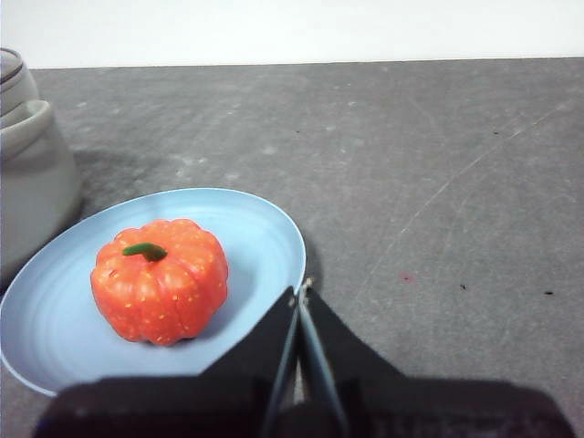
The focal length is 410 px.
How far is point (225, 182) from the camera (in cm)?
41.6
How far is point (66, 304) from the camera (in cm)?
28.7
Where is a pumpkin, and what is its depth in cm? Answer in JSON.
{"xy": [159, 277], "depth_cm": 23.1}
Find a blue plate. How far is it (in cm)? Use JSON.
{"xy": [59, 344], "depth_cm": 25.9}
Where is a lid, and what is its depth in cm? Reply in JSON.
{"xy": [11, 66], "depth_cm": 30.4}
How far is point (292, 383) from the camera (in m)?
0.110
